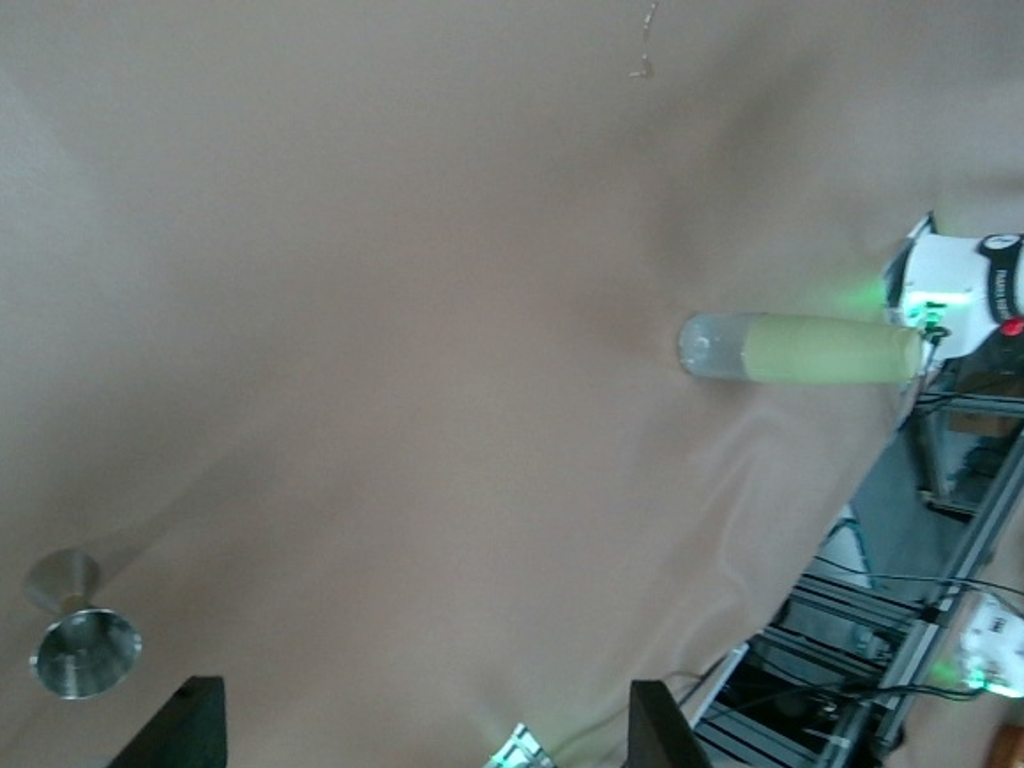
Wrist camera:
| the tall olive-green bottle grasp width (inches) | 2.6 |
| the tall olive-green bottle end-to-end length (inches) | 9.3 |
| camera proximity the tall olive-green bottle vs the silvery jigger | silvery jigger |
